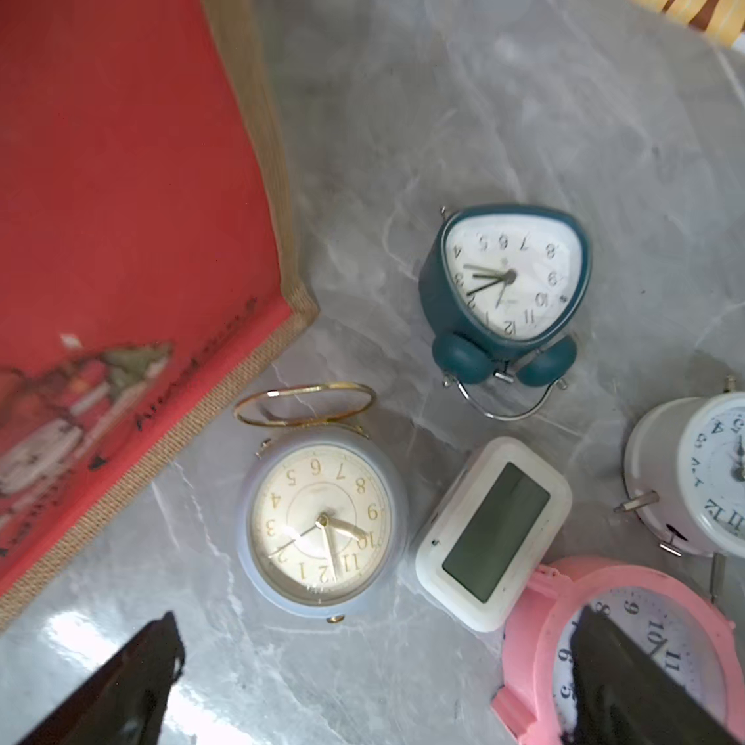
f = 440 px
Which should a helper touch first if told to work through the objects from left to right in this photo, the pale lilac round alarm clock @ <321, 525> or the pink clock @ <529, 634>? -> the pale lilac round alarm clock
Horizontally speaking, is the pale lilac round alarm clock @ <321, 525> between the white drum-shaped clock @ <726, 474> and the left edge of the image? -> yes
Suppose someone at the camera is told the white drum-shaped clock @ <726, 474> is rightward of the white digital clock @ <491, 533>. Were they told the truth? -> yes
